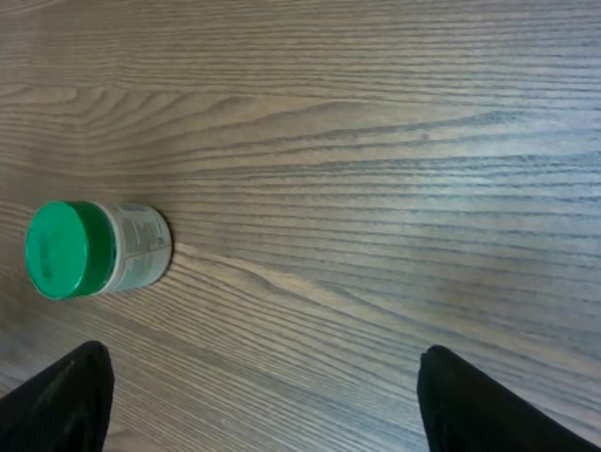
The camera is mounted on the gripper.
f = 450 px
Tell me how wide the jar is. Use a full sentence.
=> The physical width of the jar comes out to 60 millimeters.
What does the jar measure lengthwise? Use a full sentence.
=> In the real world, the longest dimension of the jar is about 100 millimeters.
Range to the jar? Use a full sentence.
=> The jar has a depth from the camera of 287 millimeters.
